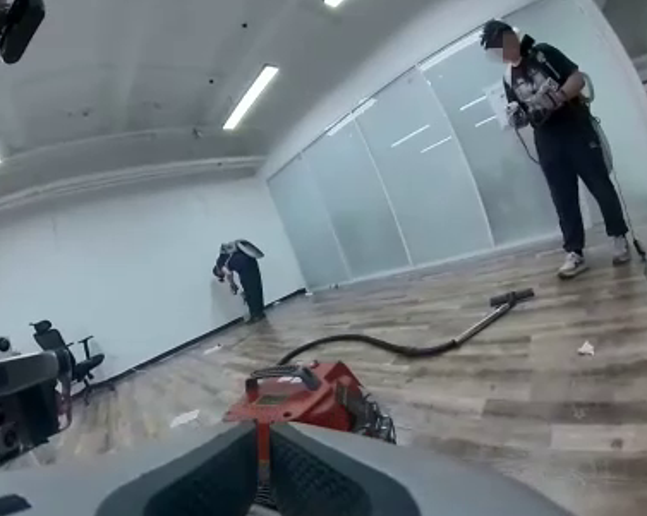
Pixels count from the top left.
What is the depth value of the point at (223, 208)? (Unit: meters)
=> 4.683 meters
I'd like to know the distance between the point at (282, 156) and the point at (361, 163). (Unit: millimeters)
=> 1691 millimeters
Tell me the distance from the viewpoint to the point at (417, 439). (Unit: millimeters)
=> 731 millimeters
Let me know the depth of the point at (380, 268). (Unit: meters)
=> 4.204 meters
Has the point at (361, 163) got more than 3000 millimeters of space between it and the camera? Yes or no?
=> Yes
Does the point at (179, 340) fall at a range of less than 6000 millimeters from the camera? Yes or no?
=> Yes
